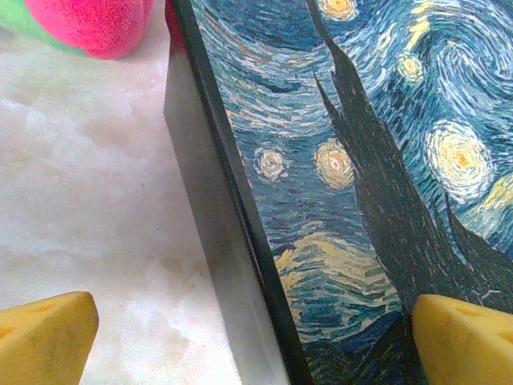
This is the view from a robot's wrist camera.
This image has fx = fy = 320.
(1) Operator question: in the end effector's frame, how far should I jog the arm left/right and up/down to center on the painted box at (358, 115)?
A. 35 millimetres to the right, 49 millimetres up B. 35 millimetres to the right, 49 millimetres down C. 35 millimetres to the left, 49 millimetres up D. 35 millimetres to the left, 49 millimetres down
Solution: A
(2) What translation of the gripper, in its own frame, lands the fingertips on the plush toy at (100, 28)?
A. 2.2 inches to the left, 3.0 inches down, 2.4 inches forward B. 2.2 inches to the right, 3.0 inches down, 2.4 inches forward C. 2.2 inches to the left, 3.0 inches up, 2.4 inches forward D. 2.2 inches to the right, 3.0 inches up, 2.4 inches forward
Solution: C
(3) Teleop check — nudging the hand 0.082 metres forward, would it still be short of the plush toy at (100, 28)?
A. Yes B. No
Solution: B
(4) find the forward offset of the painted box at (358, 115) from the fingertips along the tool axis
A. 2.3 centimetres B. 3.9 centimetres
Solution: B
